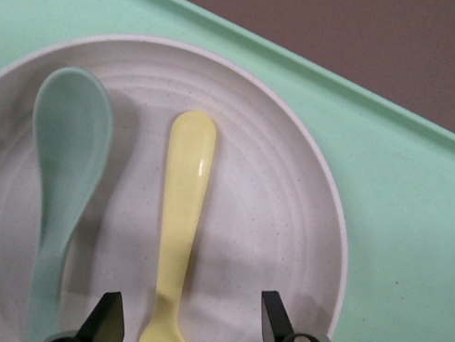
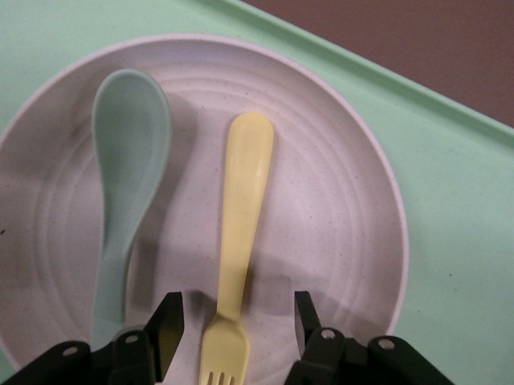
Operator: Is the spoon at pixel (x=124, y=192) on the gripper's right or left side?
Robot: left
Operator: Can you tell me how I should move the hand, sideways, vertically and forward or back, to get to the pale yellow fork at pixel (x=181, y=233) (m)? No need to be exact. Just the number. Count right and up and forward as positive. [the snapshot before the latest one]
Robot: -0.01, +0.03, +0.02
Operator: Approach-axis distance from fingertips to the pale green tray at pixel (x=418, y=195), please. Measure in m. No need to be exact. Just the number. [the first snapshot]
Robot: 0.02
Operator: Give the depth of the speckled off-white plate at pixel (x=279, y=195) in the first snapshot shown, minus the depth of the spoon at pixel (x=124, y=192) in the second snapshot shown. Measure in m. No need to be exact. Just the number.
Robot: 0.03
